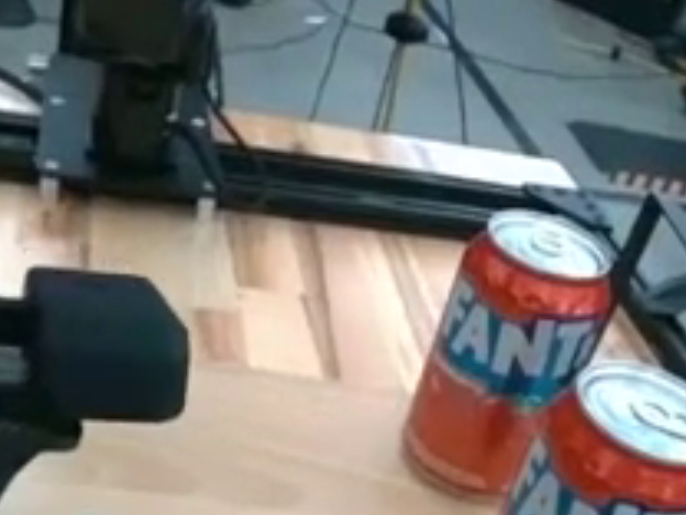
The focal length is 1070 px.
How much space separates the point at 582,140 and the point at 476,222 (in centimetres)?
265.0

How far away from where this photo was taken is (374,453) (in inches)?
19.61

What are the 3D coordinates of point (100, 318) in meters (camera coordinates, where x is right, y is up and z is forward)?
(-0.059, -0.015, 0.260)

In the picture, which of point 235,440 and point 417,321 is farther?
point 417,321

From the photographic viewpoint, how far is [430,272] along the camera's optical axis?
2.497 feet

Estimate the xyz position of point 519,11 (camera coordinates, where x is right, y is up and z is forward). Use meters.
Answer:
(0.703, 0.968, 4.404)

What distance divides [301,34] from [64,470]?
3243 mm

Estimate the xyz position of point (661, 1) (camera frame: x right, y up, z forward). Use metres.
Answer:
(1.247, 0.990, 4.326)

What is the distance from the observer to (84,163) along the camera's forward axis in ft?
2.401

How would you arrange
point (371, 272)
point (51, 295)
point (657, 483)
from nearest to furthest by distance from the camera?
point (51, 295)
point (657, 483)
point (371, 272)

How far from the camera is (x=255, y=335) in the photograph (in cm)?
64.2

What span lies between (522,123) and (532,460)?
10.030 feet

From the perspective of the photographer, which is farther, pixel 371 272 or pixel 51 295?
pixel 371 272

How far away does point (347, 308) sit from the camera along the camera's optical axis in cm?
69.4

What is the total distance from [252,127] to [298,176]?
9.4 cm

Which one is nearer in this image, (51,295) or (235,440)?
(51,295)

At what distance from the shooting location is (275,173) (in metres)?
0.800

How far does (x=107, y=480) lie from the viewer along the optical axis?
0.441m

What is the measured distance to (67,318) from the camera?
25.6 cm

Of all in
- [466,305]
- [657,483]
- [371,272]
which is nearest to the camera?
[657,483]

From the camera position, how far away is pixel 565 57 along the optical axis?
4.050 meters

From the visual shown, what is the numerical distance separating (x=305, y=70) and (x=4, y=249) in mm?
2698

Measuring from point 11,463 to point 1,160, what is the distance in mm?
493
